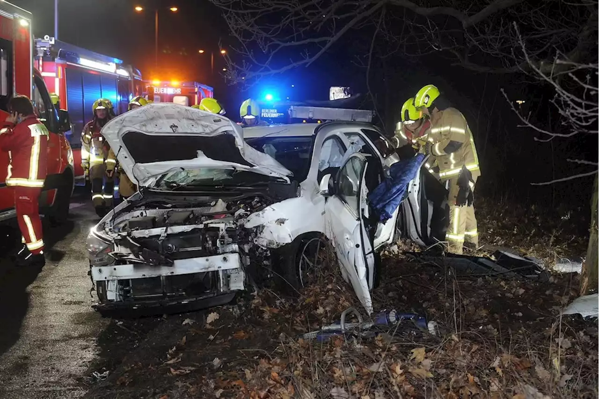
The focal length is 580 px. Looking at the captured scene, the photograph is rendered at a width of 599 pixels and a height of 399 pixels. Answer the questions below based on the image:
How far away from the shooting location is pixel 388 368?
3.34 meters

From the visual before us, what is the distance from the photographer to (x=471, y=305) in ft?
15.4

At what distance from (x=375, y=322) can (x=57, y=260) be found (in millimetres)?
4606

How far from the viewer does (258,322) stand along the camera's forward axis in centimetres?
471

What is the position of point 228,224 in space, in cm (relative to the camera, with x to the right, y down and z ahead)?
(-57, 20, 467)

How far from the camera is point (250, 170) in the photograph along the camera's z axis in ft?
17.0

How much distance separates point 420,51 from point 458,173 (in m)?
4.73

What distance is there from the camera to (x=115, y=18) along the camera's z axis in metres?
39.6

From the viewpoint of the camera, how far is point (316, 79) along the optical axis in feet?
69.5

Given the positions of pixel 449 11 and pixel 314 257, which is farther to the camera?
pixel 449 11

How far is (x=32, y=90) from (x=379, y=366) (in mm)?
6338

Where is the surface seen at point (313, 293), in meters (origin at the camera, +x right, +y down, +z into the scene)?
(0.12, 0.79, 4.84)

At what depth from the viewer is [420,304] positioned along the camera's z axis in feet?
16.0

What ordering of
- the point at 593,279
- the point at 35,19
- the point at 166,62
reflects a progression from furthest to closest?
the point at 166,62 → the point at 35,19 → the point at 593,279

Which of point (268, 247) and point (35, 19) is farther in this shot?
point (35, 19)

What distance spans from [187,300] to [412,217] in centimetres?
310

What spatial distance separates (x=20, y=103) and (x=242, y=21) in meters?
2.91

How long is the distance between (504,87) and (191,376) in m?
13.4

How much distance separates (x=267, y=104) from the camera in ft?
42.1

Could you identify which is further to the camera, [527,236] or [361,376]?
[527,236]

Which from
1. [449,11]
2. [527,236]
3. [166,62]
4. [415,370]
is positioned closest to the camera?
[415,370]

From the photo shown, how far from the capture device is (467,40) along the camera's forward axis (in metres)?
8.62

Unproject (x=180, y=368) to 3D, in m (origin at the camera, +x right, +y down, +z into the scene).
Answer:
(-0.81, 1.16, 3.94)
